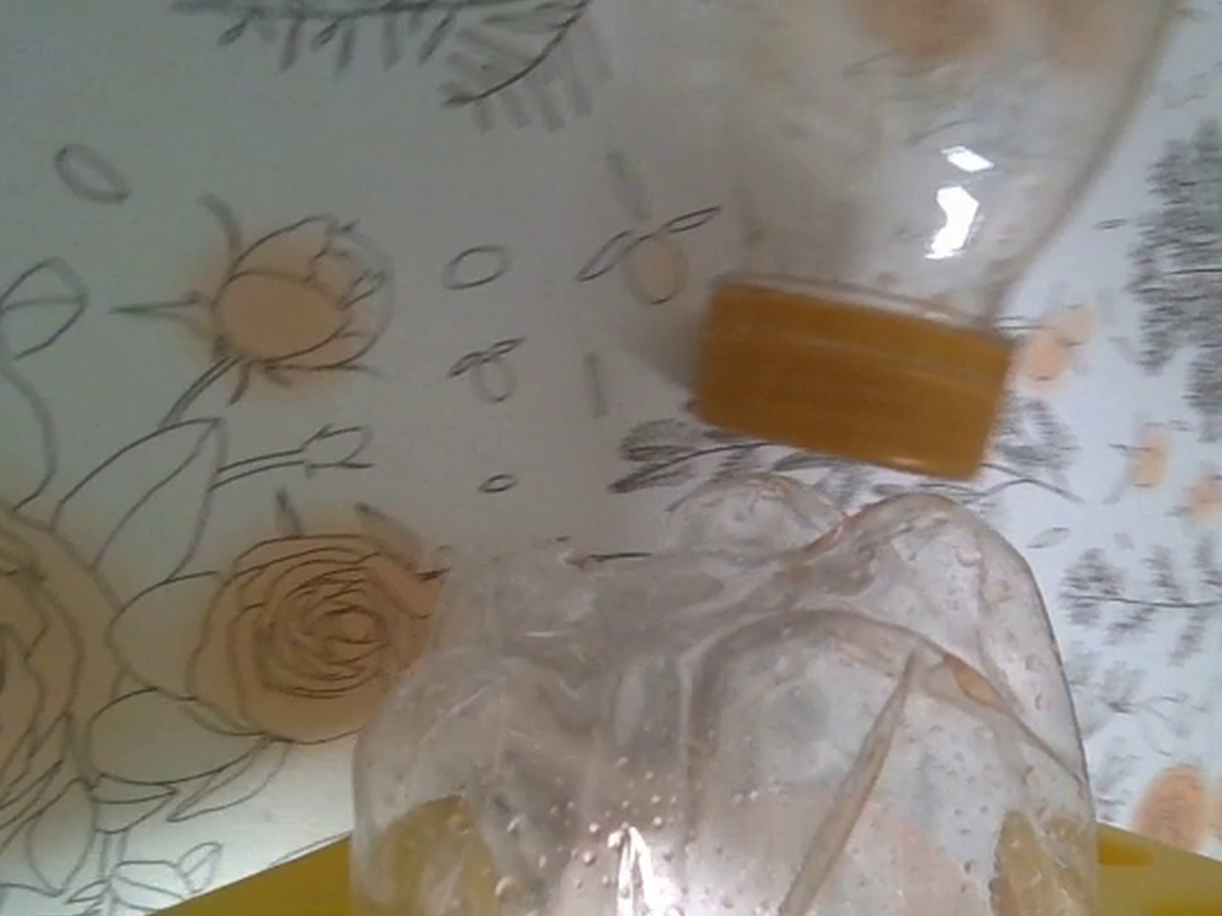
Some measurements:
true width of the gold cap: 18 millimetres
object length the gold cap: 37 millimetres
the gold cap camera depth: 100 millimetres
